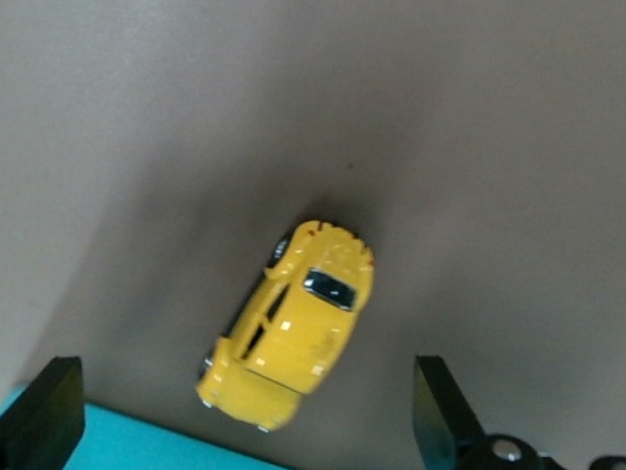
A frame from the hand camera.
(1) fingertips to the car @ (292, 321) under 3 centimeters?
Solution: No
